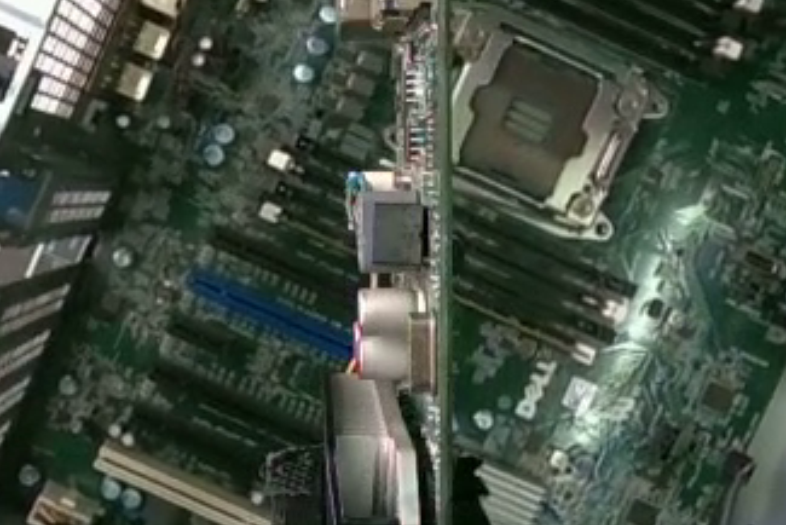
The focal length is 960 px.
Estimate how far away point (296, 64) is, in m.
0.393
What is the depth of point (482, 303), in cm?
39.4
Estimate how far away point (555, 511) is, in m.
0.398
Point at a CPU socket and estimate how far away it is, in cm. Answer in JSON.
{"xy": [547, 122], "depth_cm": 39.2}
